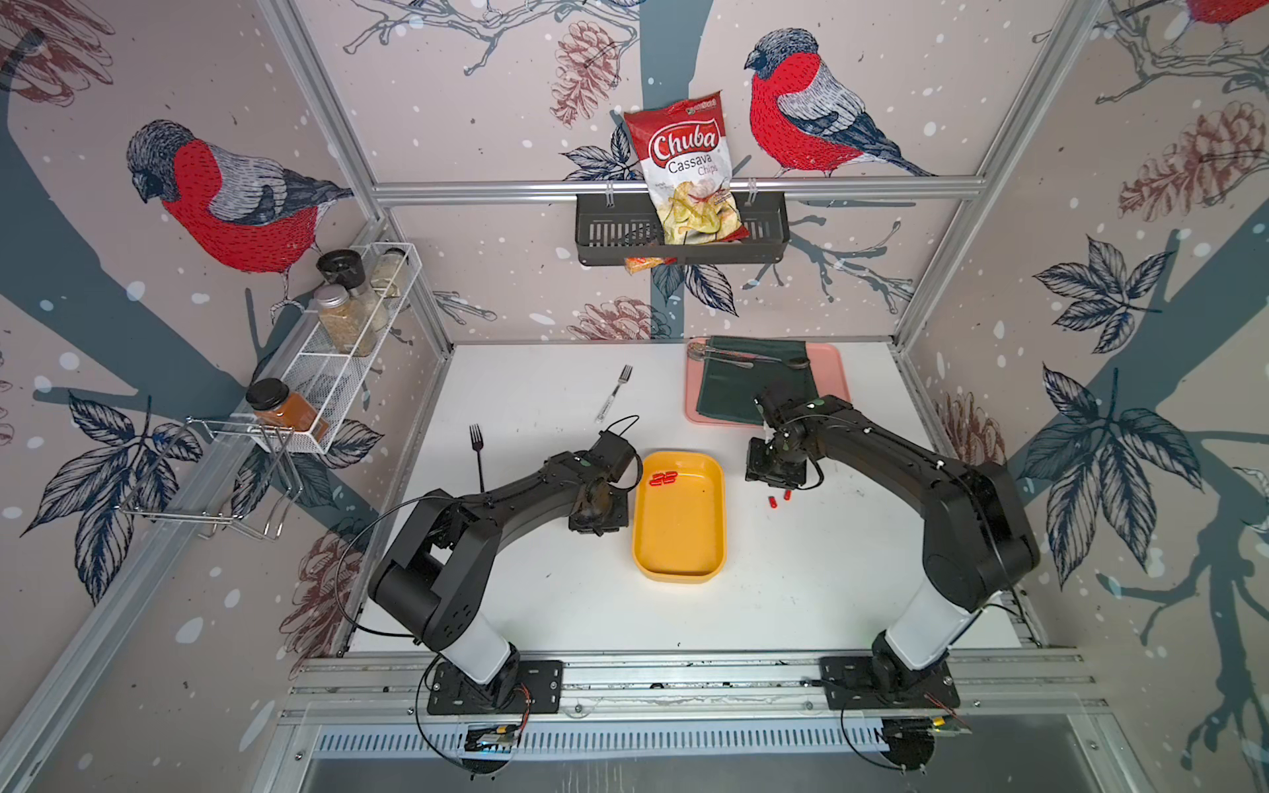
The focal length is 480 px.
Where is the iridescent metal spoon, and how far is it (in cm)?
(700, 352), 120.5 cm
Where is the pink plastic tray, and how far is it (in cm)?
(828, 363), 117.9 cm
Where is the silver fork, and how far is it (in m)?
(625, 376), 1.158 m
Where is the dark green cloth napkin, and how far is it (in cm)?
(741, 394), 111.9 cm
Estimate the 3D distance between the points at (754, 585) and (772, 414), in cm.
32.4
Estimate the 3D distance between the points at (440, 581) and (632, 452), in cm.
37.2
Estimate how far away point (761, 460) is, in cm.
81.7
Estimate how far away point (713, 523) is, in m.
0.918
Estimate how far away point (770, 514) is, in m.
0.938
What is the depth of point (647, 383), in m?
1.145
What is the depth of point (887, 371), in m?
1.182
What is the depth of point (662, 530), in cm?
90.3
